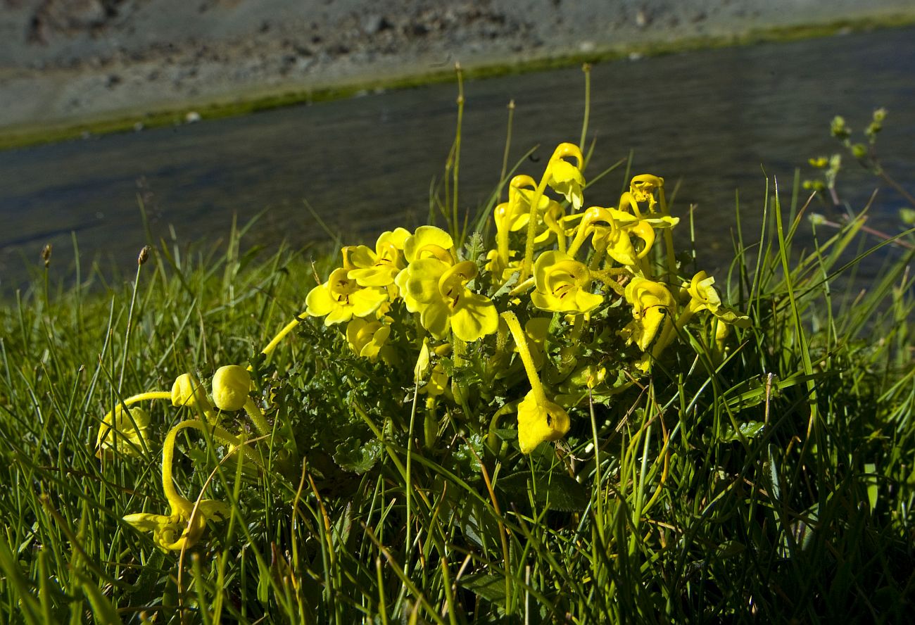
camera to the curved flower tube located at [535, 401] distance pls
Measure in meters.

Around 0.221 meters.

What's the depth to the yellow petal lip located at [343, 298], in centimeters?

24.3 centimeters from the camera.

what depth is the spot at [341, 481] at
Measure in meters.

About 0.266 meters from the camera.

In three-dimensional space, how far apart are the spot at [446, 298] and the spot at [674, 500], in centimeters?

About 8.2 centimeters, straight-line.

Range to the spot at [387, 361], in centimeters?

That's 26.6 centimeters.

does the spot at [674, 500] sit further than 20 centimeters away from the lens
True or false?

True.

